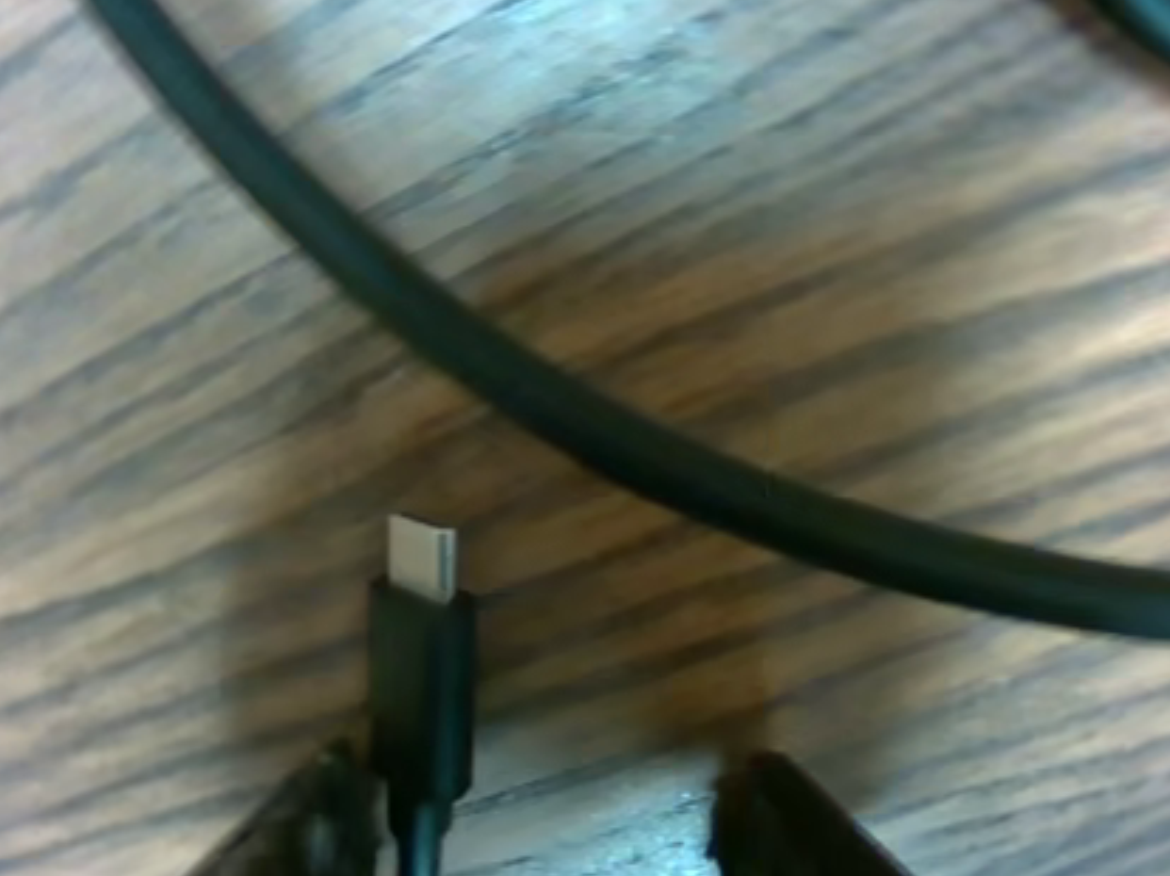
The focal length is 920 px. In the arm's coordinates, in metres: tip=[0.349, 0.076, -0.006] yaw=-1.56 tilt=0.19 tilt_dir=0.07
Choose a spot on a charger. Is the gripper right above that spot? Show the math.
Charger: pixel (425, 648)
Spot straight below the gripper: (572, 779)
Offset right in the picture: about -0.014 m
Offset up in the picture: about 0.017 m
Picture right, in the arm's axes = (cos(yaw), sin(yaw)) = (cos(-1.56), sin(-1.56)) = (0.011, -1.000)
Picture up, in the arm's axes = (-sin(yaw), cos(yaw)) = (1.000, 0.011)
Move = offset right * picture right + offset up * picture up = -0.014 * (0.011, -1.000) + 0.017 * (1.000, 0.011) = (0.017, 0.014) m
Goal = tip + move = (0.349, 0.076) + (0.017, 0.014) = (0.366, 0.090) m
Length of the move = sqrt(0.017^2 + 0.014^2) = 0.022 m
Lined up (within 0.02 m)? 0.022 >= 0.02, so no
